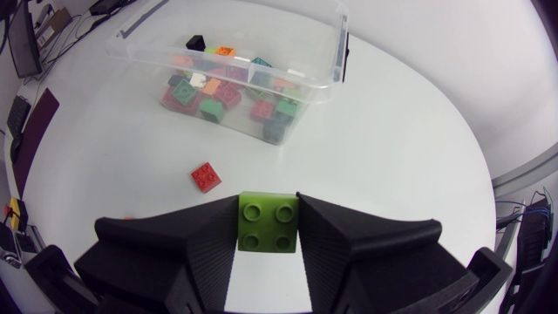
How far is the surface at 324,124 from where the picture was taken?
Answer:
334 millimeters
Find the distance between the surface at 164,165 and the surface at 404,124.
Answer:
469 millimeters
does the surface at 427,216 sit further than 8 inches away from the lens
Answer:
yep
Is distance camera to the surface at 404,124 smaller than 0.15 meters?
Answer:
nope
